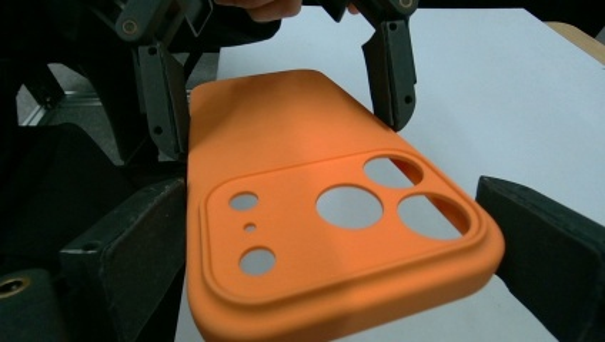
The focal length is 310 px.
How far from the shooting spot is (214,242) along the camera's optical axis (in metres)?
0.063

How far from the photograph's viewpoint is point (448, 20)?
489 mm

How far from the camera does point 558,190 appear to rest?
25.9 centimetres

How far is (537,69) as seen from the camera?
1.300 feet

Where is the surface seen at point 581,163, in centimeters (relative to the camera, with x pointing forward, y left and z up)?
(28.2, -25.6, 0.7)

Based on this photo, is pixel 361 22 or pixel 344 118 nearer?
pixel 344 118

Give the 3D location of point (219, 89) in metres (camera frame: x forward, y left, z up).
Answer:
(0.152, 0.041, 0.040)

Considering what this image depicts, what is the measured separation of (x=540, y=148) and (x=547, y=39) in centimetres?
27.8

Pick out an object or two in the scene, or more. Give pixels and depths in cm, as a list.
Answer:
- case (314, 235): 6.3 cm

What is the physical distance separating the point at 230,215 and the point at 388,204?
0.116 ft

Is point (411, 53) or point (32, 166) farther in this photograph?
point (32, 166)

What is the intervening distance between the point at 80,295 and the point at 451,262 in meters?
0.076

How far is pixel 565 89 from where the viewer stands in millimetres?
366

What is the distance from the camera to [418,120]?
0.315 meters

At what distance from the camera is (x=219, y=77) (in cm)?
35.0

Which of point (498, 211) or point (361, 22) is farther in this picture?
point (361, 22)

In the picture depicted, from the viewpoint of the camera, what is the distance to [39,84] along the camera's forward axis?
3.929 ft

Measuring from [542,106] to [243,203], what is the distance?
0.395 metres
